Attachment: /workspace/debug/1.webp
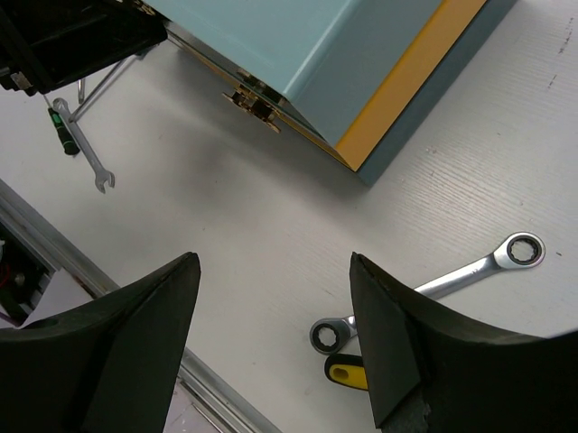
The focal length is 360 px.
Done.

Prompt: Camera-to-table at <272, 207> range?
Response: ~16.0 inches

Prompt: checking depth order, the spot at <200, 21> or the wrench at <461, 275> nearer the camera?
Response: the spot at <200, 21>

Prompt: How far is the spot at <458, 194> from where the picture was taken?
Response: ~13.2 inches

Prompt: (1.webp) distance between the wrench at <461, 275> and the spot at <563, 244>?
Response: ~3.4 inches

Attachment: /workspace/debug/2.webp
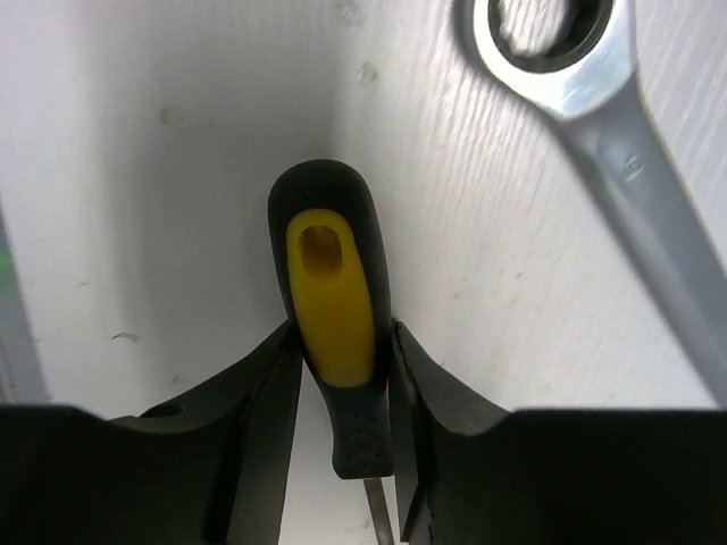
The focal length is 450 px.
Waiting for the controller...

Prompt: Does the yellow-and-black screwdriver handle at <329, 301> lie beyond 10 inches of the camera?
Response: no

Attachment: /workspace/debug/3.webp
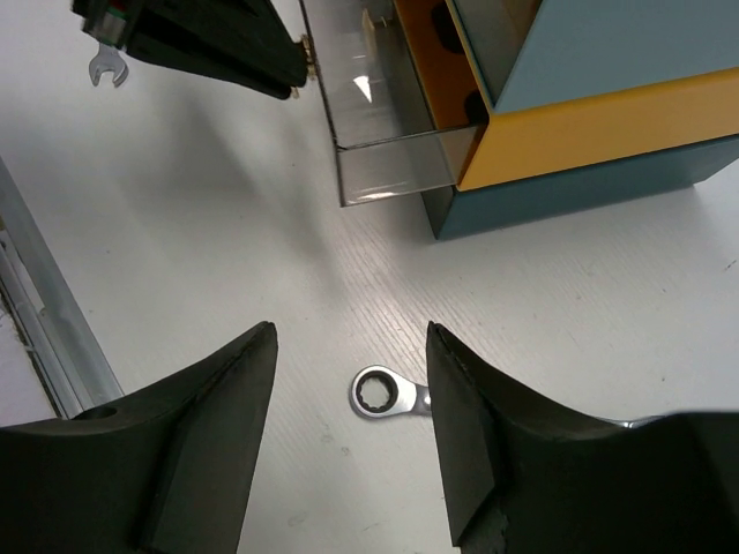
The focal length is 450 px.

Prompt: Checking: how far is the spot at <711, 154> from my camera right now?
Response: ~12.4 inches

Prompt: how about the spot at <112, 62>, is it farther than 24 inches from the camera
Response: no

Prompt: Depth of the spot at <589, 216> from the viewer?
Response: ~14.2 inches

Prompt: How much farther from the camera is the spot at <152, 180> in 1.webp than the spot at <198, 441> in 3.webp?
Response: 15.3 inches

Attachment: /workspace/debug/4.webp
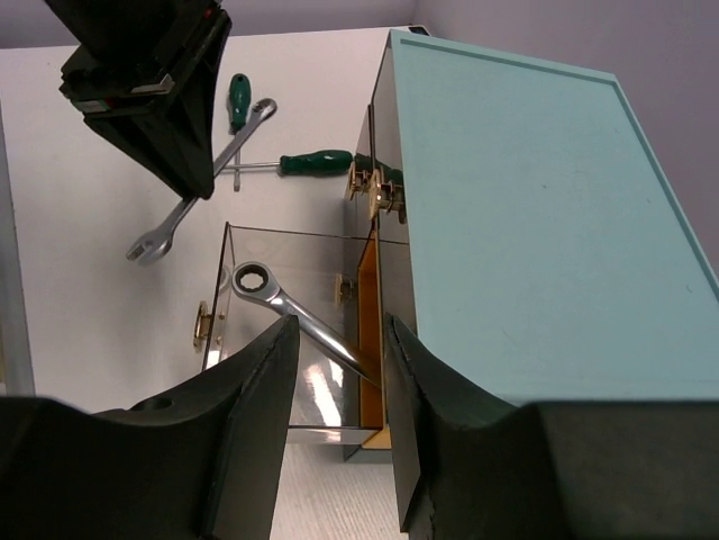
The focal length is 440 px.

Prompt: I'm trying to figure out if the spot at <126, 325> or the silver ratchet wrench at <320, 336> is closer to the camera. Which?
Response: the silver ratchet wrench at <320, 336>

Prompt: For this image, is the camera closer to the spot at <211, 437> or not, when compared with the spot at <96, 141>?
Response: yes

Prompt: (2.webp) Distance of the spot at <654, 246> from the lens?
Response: ~5.2 inches

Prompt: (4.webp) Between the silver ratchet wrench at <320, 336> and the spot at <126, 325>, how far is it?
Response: ~8.3 inches

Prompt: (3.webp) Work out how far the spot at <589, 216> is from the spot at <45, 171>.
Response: ~17.2 inches

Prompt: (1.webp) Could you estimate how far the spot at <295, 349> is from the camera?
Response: ~14.9 inches

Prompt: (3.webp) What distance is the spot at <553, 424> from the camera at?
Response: ~2.8 inches

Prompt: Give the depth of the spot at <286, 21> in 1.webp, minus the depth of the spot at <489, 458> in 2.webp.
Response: 4.4 inches

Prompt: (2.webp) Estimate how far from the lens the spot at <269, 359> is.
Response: ~4.2 inches

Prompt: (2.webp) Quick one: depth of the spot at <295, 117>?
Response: ~4.7 inches

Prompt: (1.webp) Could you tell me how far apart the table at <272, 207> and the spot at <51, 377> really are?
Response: ~13.8 inches

